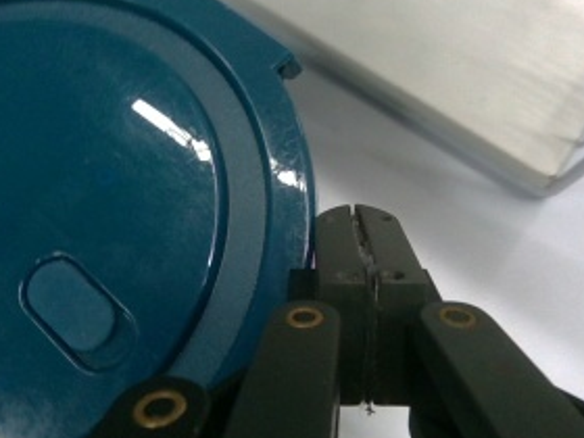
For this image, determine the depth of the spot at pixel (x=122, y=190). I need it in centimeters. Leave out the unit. 11.2
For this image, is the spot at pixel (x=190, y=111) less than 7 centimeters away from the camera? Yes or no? No.
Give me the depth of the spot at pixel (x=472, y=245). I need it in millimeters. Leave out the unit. 163
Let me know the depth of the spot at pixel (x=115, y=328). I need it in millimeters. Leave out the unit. 101
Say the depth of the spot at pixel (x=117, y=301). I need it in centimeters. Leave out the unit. 10.3
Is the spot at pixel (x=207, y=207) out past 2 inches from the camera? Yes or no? Yes.
